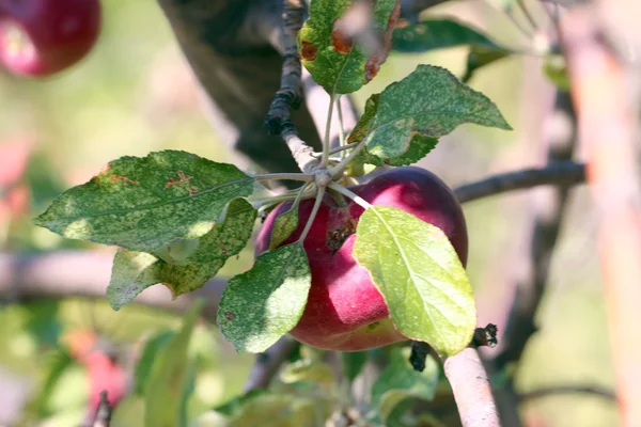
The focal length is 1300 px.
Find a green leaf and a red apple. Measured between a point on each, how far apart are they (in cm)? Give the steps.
Green leaf: pixel (147, 200), depth ≈ 39.6 cm
Red apple: pixel (342, 275), depth ≈ 41.3 cm
Difference in the image plane ≈ 6.4 cm
Depth difference = 41.3 − 39.6 = 1.7 cm
Total distance = √(difference in the image plane² + depth difference²) = √(6.4² + 1.7²) = 6.6 cm
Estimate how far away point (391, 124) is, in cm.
40.2
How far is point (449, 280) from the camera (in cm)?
38.0
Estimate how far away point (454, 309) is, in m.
0.376
